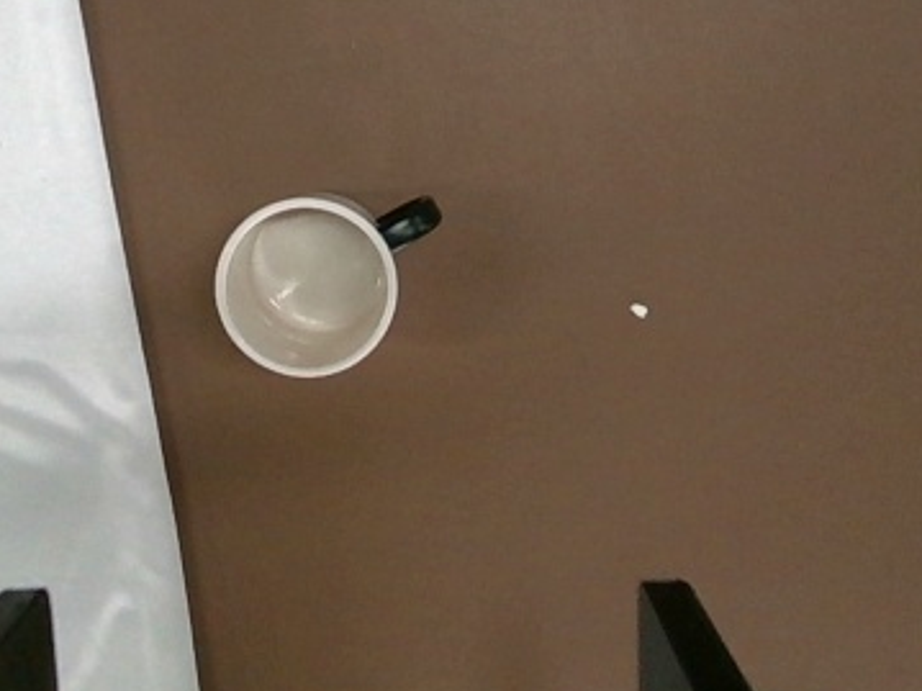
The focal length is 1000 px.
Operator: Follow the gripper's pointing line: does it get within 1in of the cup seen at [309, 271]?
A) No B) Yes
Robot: A
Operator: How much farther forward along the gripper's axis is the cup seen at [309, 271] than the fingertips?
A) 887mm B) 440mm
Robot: B
